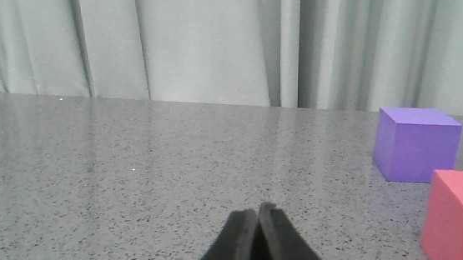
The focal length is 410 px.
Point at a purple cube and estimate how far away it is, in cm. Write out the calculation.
Position in the image: (417, 139)
Edges: (376, 143), (458, 146)
Apparent size = sqrt((458 - 376)^2 + (146 - 143)^2) = 82 px
True size ≈ 7.9 cm
Depth = focal length * true size / apparent size = 410 * 7.9 / 82 = 39.5 cm
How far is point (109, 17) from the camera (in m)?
0.62
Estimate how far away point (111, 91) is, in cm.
66.5
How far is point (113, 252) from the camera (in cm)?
27.5
